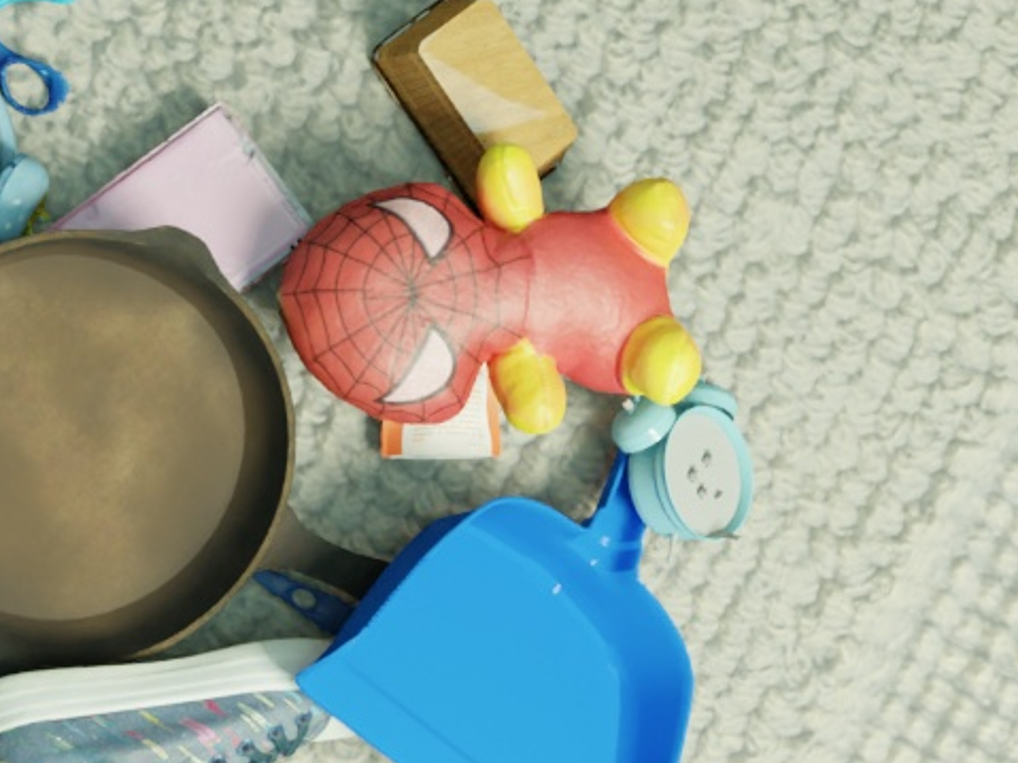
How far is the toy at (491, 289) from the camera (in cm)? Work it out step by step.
Edge pixels: (278, 294), (669, 294)
Real size ≈ 20.3 cm
Size in pixels = 669 − 278 = 391 px
Focal length ≈ 1950 px
Distance = focal length × real size ÷ size in pixels = 1950 × 20.3 ÷ 391 = 101.2 cm
